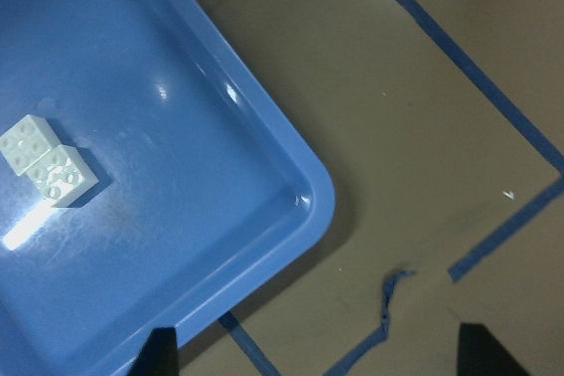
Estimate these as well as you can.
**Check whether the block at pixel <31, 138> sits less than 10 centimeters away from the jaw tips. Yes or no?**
No.

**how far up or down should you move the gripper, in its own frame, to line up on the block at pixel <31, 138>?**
Up by 6.5 centimeters.

